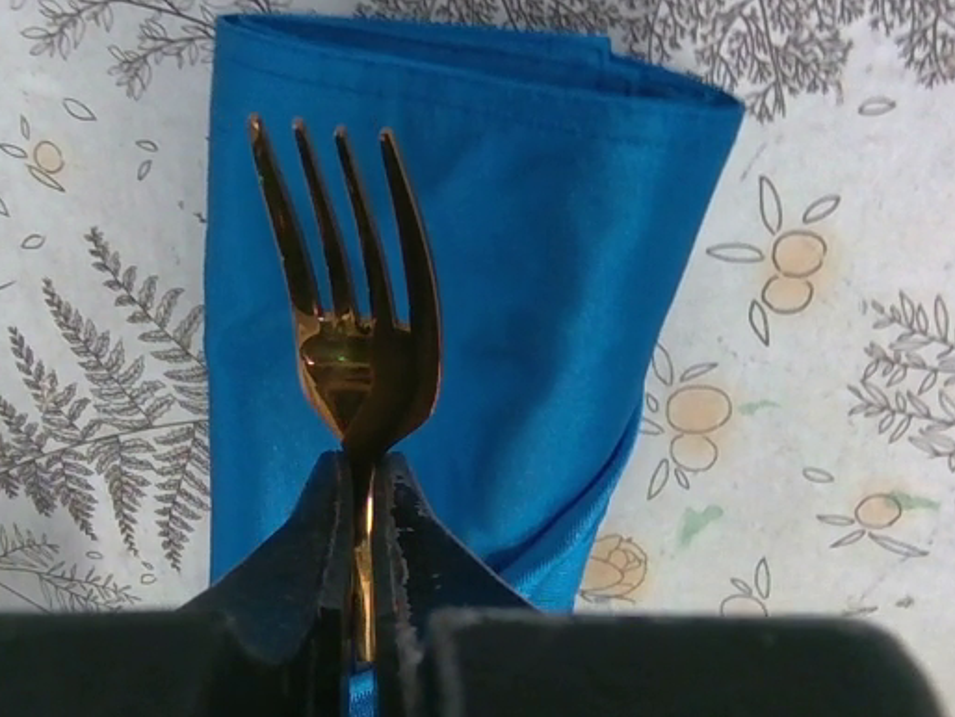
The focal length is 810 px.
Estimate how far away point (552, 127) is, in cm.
15.0
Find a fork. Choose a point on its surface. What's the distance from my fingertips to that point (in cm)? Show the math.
Where the fingertips would meet: pixel (365, 472), depth ≈ 14.9 cm
Fork: pixel (370, 355), depth ≈ 13.4 cm
Forward = object depth - fingertip depth = 13.4 - 14.9 = -1.5 cm
Right of the fingertips ≈ 0.1 cm
Down from the fingertips ≈ -2.1 cm
Total distance = √(forward² + right² + down²) = √((-1.5)² + 0.1² + (-2.1)²) = 2.6 cm
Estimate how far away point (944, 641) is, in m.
0.173
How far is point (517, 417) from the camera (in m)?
0.171
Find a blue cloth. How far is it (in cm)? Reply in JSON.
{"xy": [567, 142], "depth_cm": 15.0}
